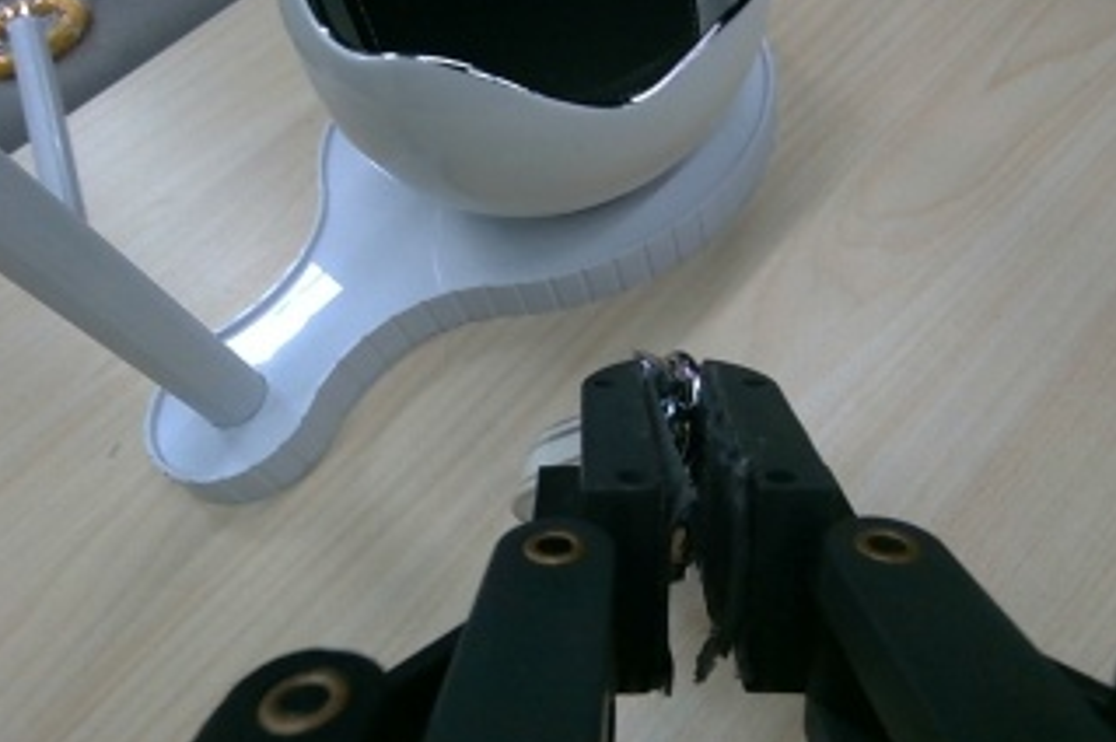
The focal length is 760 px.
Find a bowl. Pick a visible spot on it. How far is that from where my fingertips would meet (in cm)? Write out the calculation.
Where the fingertips would meet: pixel (677, 421), depth ≈ 11.4 cm
Bowl: pixel (460, 36), depth ≈ 20.2 cm
Ahead = object depth − fingertip depth = 20.2 − 11.4 = 8.8 cm
Right of the fingertips ≈ -5.0 cm
Down from the fingertips ≈ -9.7 cm
Distance = √(ahead² + right² + down²) = √(8.8² + (-5.0)² + (-9.7)²) = 14.0 cm
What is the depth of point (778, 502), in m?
0.075
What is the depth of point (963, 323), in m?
0.205
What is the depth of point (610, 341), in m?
0.226
